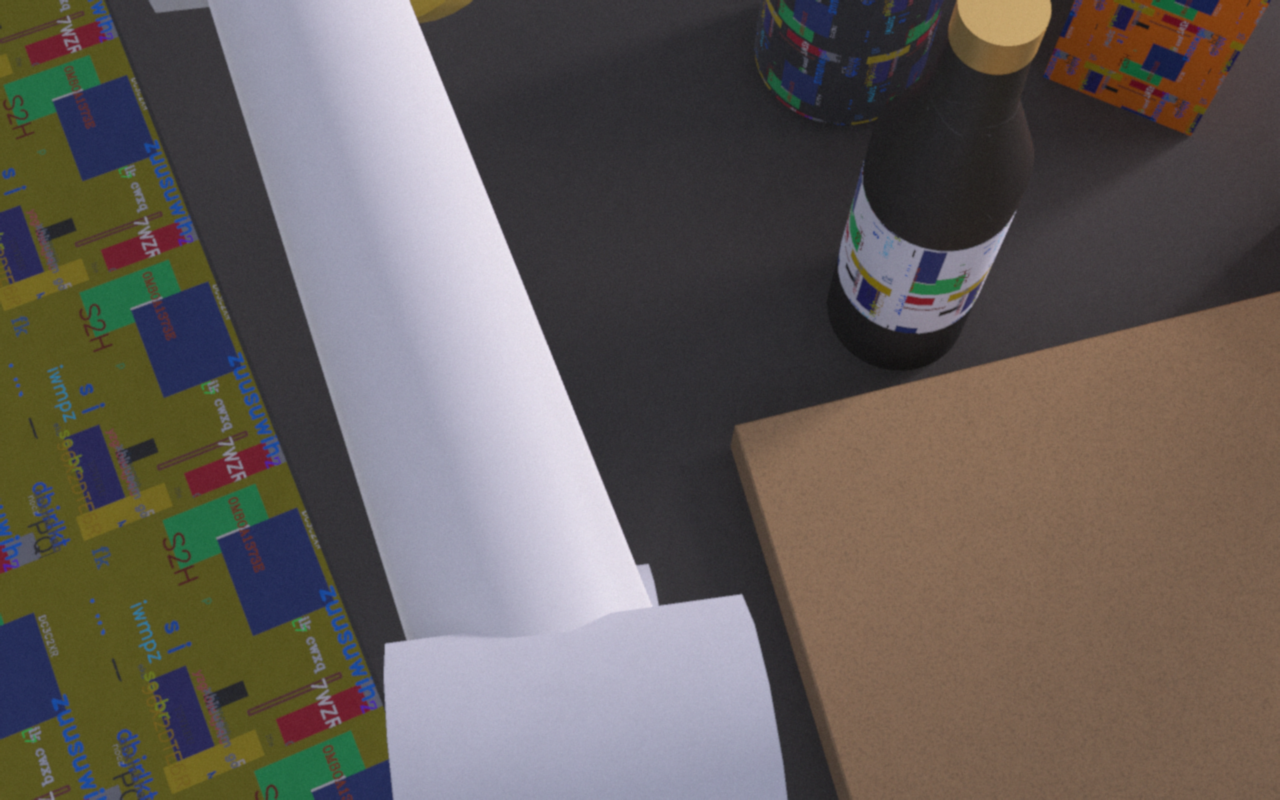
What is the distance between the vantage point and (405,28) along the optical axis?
0.456 metres

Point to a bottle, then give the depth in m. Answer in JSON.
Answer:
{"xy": [938, 190], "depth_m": 0.664}

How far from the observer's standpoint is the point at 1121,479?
75.8cm

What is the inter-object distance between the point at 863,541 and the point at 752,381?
0.093 metres

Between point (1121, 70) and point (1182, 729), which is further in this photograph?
point (1121, 70)

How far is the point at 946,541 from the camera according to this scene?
2.448 feet

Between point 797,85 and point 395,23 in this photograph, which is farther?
point 797,85

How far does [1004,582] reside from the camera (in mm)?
740

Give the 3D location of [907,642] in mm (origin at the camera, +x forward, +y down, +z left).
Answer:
(730, 95, -104)

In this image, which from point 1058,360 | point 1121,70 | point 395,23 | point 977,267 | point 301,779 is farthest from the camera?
point 301,779

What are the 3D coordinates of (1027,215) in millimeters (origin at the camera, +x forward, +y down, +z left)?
(831, -82, -172)

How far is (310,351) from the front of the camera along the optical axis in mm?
799

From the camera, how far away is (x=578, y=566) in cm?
36.1

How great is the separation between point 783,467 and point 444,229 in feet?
1.202

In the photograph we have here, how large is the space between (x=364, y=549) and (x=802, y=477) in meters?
0.181

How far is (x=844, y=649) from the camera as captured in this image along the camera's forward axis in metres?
0.729

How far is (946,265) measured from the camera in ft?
2.316

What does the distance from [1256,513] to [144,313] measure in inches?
42.52
